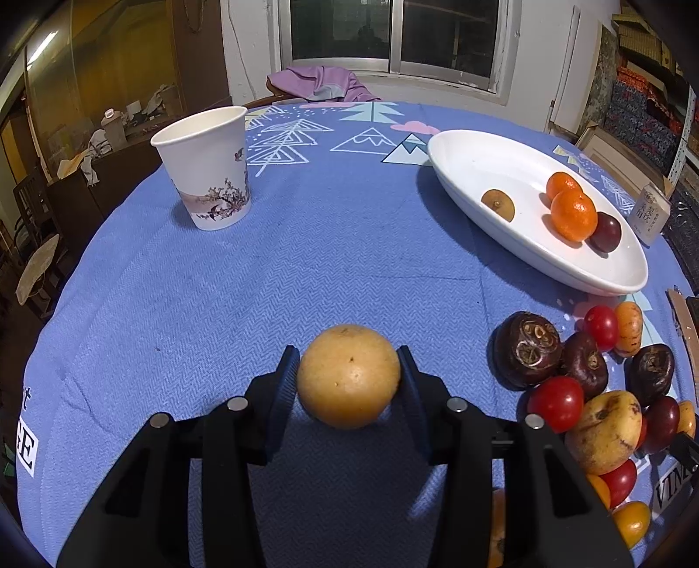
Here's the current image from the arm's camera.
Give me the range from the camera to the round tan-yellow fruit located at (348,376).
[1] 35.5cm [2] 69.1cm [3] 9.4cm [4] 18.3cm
3
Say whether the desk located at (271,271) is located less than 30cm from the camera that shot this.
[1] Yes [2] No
1
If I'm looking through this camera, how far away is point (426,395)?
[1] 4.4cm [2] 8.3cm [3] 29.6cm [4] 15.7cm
2
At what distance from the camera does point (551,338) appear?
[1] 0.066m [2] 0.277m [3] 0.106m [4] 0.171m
3
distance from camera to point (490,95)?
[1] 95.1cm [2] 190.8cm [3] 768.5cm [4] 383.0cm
1
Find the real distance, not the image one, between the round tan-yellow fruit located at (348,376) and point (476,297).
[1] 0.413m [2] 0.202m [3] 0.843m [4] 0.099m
4
